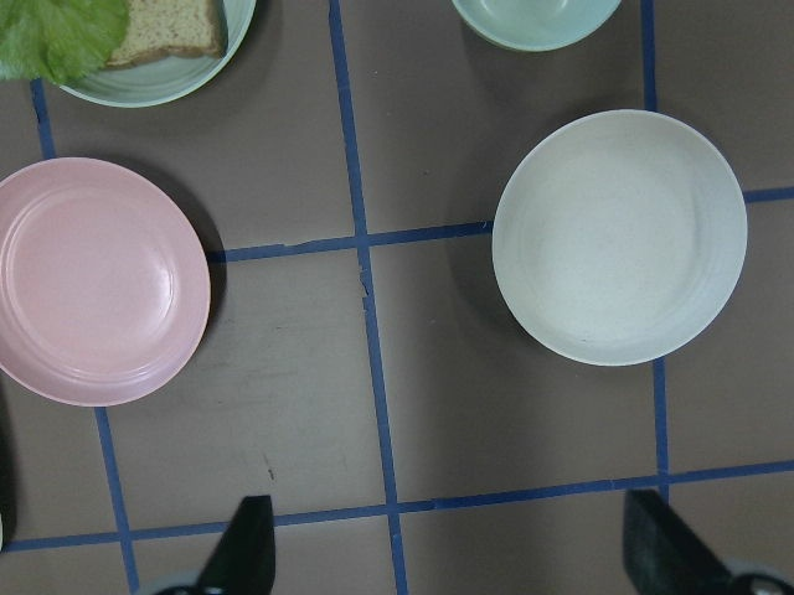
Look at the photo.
TCP correction for the pink plate at (101, 279): 26 cm to the left and 4 cm up
TCP correction for the cream plate at (620, 237): 17 cm to the right and 7 cm up
sensor-to-cream plate at (620, 237) distance: 47 cm
